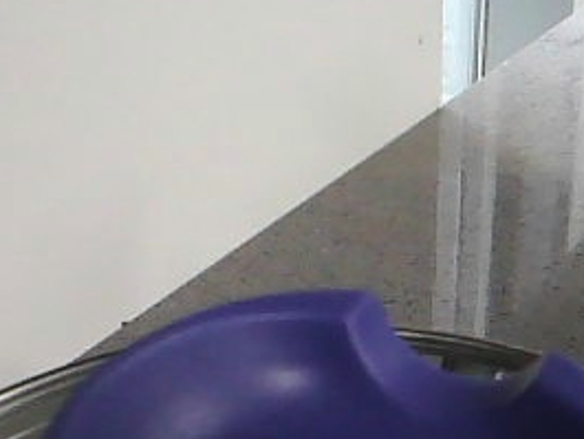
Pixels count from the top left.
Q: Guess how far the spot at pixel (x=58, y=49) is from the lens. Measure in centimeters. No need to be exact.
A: around 52 cm
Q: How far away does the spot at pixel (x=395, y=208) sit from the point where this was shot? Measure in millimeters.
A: around 713 mm
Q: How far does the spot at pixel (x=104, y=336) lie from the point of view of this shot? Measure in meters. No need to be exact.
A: around 0.60 m
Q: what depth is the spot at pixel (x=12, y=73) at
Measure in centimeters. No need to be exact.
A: around 50 cm
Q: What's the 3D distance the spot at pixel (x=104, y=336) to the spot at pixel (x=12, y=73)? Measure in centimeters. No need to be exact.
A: around 16 cm
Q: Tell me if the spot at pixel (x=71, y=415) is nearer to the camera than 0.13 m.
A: yes
